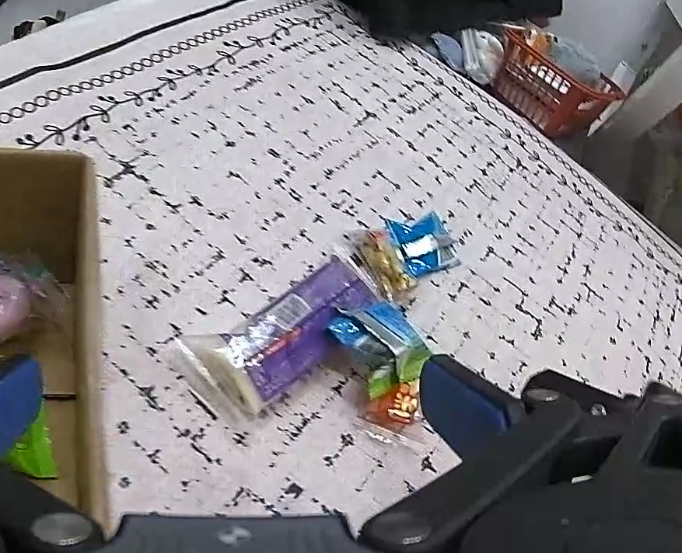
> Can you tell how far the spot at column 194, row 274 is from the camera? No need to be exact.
Approx. 13 in
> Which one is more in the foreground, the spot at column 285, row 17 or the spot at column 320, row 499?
The spot at column 320, row 499
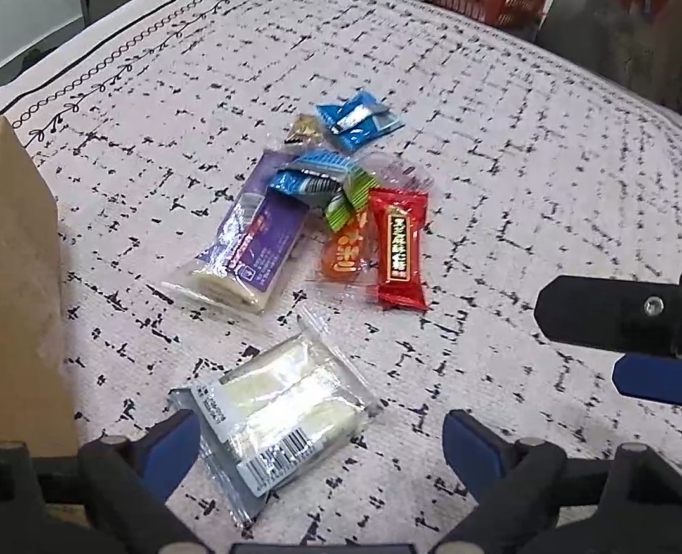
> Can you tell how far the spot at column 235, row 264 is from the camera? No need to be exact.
Approx. 9 in
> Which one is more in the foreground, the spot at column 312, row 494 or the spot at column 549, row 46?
The spot at column 312, row 494
